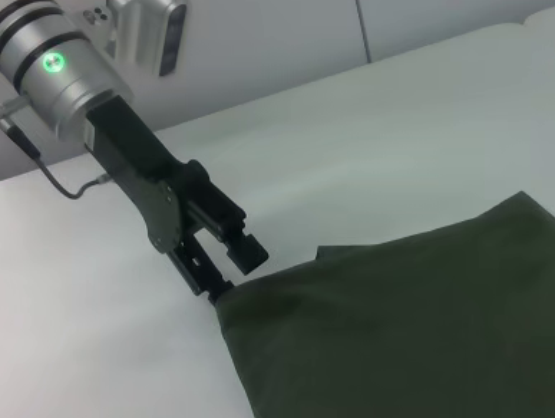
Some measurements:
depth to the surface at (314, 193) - 0.705 metres.
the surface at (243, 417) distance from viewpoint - 0.502 metres.
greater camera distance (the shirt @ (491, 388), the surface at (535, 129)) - The surface at (535, 129).
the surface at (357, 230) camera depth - 0.638 metres.
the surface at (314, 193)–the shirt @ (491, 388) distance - 0.280 metres.
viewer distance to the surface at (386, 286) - 0.548 metres.
